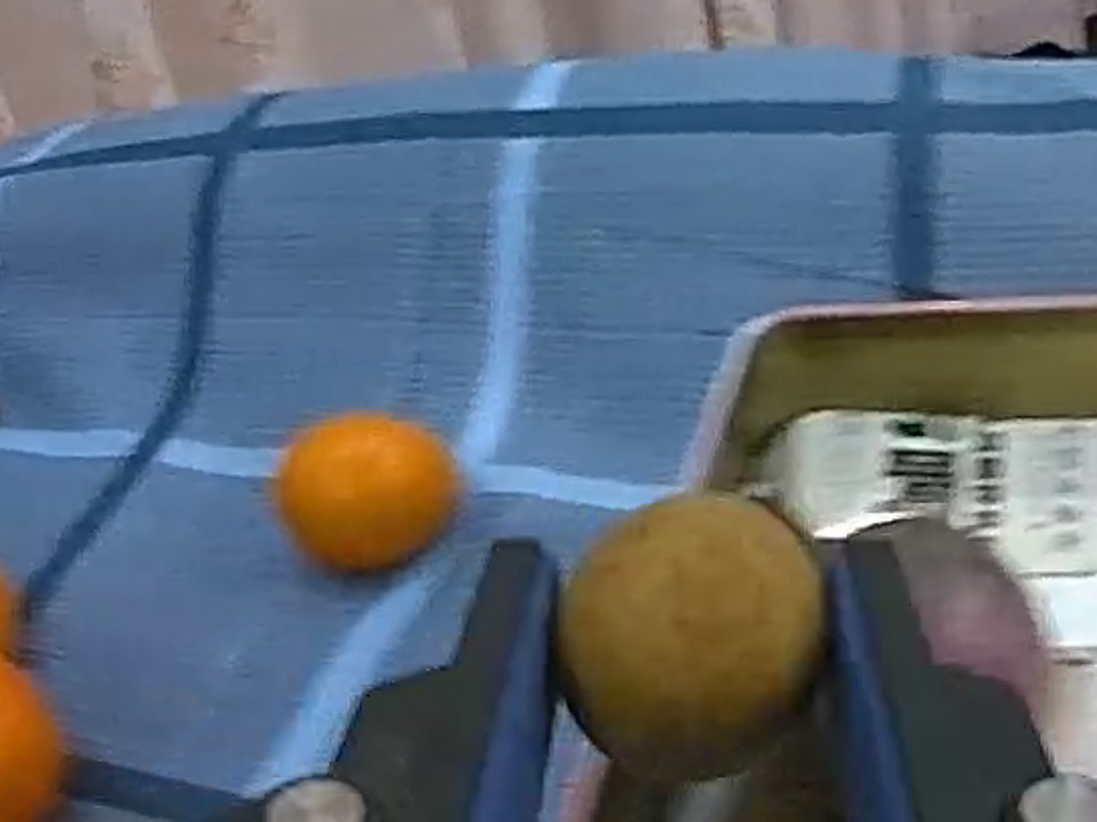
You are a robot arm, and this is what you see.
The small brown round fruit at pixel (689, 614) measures 2.7 cm across.
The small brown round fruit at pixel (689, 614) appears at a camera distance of 10.8 cm.
